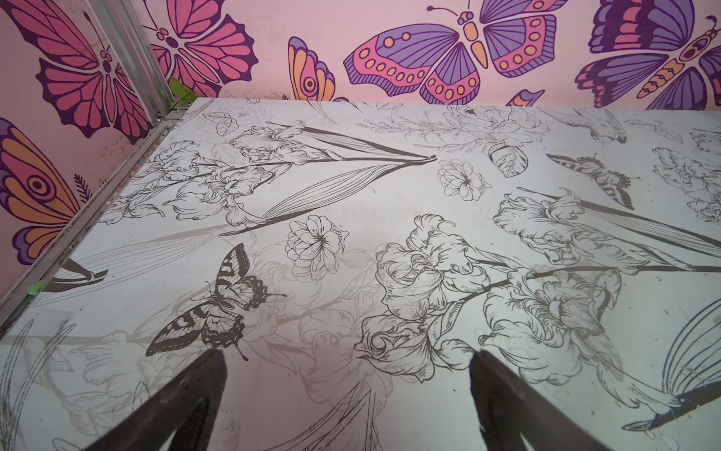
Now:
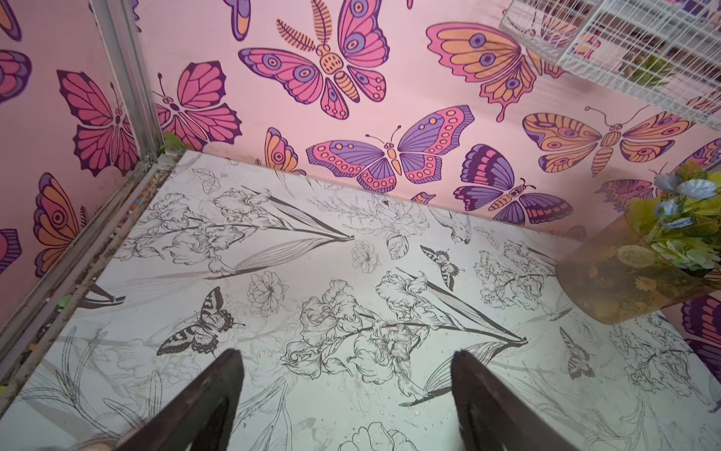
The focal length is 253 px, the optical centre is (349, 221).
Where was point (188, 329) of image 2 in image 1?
[197, 310]
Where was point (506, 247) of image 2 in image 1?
[696, 138]
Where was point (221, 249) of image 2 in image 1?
[243, 195]
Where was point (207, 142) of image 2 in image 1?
[221, 86]
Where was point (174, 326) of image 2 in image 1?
[175, 307]
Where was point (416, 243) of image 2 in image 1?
[538, 152]
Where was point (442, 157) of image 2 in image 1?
[556, 13]
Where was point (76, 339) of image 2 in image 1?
[29, 339]
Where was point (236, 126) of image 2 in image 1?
[248, 50]
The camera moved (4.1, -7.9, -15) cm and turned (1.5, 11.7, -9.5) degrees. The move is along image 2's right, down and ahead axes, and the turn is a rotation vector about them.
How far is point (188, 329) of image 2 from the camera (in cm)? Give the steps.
Match in image 1: (197, 310)
Lens distortion: small
Without the rotation = (197, 310) rotated by (-1.5, -11.7, 9.5) degrees = (97, 298)
Shift in x = 97 - 188 = -91 px
Pixels from centre = 97 - 349 = -252 px
Depth = (focal length * move right - pixels from centre * move ahead) / shift = (253 * 4.1 - (-252) * (-15)) / (-91) = (1037.3 - 3780) / (-91) = -2742.7 / (-91) = 30.1 cm
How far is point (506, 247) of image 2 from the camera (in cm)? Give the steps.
Match in image 1: (696, 138)
Lens distortion: small
Without the rotation = (696, 138) rotated by (-1.5, -11.7, 9.5) degrees = (583, 204)
Shift in x = 583 - 506 = 77 px
Pixels from centre = 583 - 349 = 234 px
Depth = (focal length * move right - pixels from centre * move ahead) / shift = (253 * 4.1 - 234 * (-15)) / 77 = (1037.3 - (-3510)) / 77 = 4547.3 / 77 = 59.1 cm
